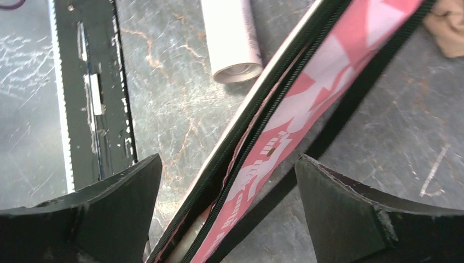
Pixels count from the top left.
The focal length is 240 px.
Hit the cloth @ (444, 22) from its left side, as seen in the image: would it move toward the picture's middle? no
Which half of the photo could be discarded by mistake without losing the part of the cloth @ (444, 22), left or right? left
